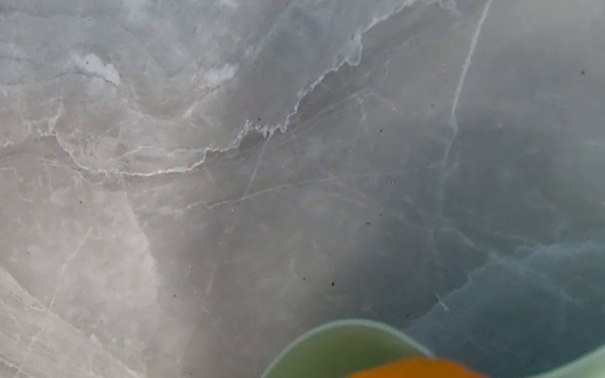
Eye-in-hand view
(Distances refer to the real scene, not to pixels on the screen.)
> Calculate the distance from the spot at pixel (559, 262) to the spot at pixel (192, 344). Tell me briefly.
Somewhere around 14.5 centimeters.
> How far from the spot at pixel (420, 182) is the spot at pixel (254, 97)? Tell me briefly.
Around 6.5 centimeters.
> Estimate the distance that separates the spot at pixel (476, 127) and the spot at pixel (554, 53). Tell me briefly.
3.0 centimeters
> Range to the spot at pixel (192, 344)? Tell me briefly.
Roughly 21.4 centimeters.
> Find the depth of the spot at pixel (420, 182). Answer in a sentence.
It's 15.7 centimeters away.
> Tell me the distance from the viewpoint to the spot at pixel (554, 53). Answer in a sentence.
The camera is 13.3 centimeters from the spot at pixel (554, 53).
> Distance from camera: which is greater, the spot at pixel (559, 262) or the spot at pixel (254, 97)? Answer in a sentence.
The spot at pixel (254, 97) is the more distant one.
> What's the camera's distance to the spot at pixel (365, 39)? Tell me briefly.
15.5 centimeters.
